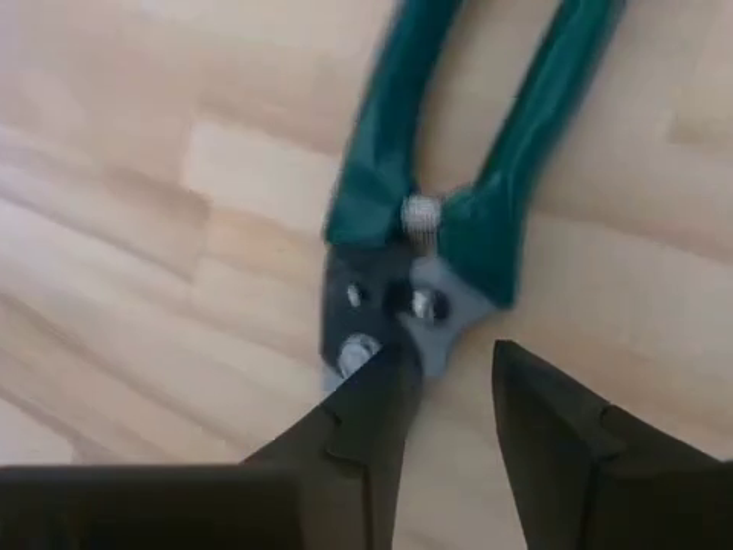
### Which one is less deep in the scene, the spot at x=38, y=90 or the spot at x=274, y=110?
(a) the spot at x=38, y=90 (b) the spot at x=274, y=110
b

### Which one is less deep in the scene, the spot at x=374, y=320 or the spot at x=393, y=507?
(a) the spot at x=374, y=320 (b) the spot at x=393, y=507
b

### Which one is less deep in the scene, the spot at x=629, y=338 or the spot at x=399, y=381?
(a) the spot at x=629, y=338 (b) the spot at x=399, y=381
b

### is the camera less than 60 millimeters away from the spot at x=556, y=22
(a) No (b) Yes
a

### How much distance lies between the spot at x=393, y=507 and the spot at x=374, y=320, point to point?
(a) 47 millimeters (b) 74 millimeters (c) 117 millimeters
a

